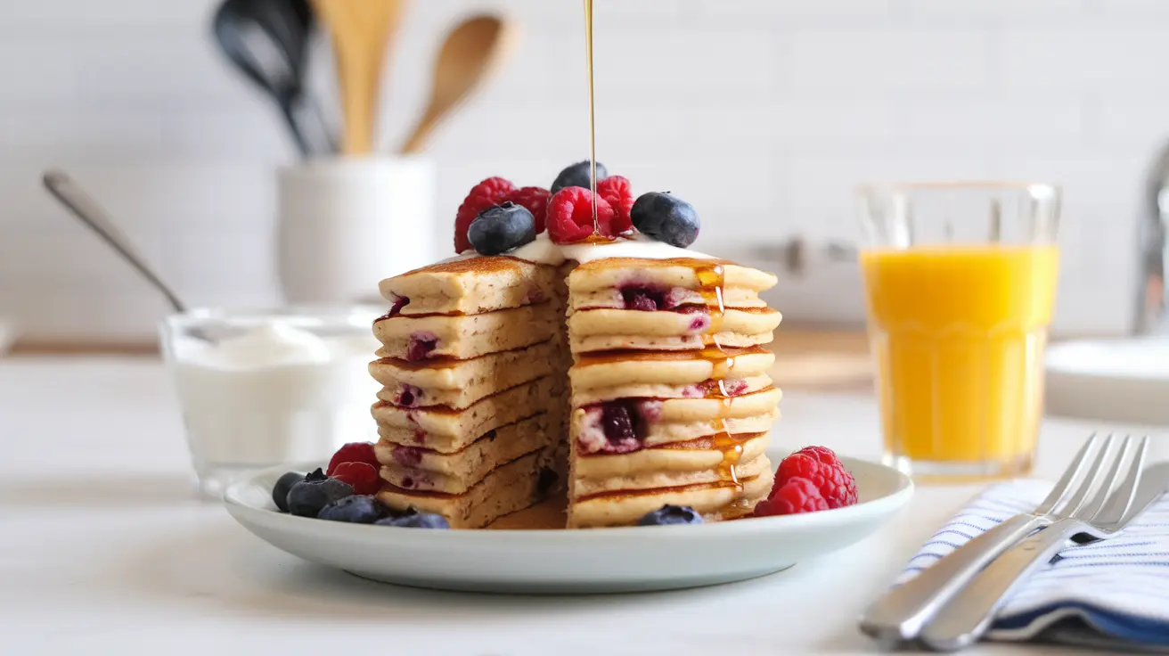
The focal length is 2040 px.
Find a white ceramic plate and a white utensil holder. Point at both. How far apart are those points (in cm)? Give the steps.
White ceramic plate: at (569, 547), depth ≈ 56.5 cm
White utensil holder: at (352, 225), depth ≈ 129.7 cm
Difference in the image plane ≈ 19.1 cm
Depth difference = 129.7 − 56.5 = 73.2 cm
Total distance = √(difference in the image plane² + depth difference²) = √(19.1² + 73.2²) = 75.7 cm
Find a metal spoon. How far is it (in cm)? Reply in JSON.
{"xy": [104, 229], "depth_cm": 82.4}
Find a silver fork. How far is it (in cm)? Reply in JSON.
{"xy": [966, 562], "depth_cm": 56.7}
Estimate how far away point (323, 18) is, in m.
1.282
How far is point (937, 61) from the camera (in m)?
1.408
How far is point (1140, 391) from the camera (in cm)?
90.3
